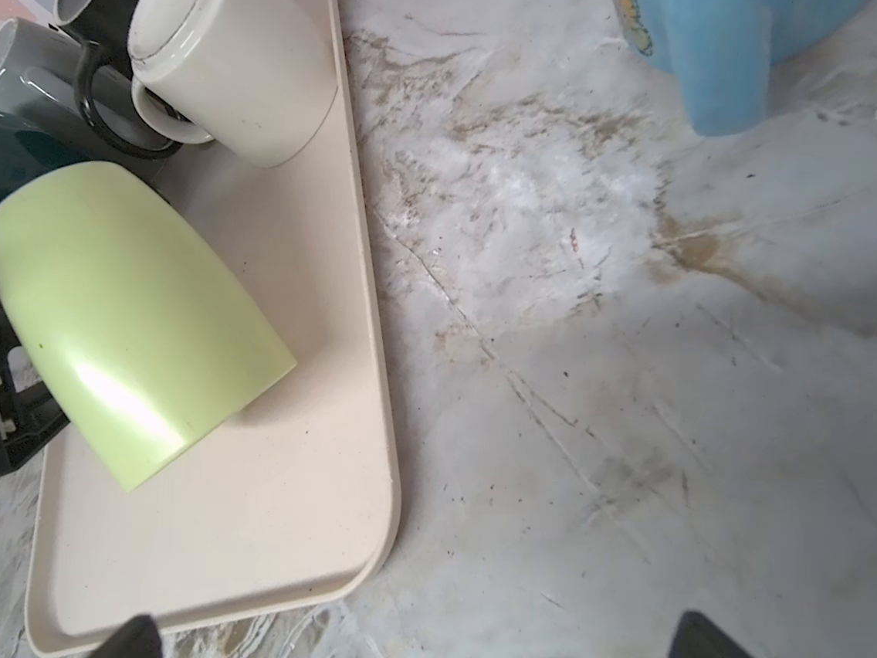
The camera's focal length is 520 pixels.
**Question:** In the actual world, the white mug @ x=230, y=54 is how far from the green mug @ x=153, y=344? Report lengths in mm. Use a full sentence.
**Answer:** Going straight from the white mug @ x=230, y=54 to the green mug @ x=153, y=344 covers 147 mm.

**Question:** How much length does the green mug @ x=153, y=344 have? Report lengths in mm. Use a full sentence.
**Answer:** The longest side of the green mug @ x=153, y=344 is approximately 112 mm.

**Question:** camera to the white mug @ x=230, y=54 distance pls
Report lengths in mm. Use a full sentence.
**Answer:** The distance between the lens and the white mug @ x=230, y=54 is 250 mm.

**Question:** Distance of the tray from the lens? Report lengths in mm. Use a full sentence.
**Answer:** From where the picture was taken, the tray is about 243 mm away.

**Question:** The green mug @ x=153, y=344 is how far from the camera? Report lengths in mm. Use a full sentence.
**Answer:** The image puts the green mug @ x=153, y=344 at a depth of 181 mm.

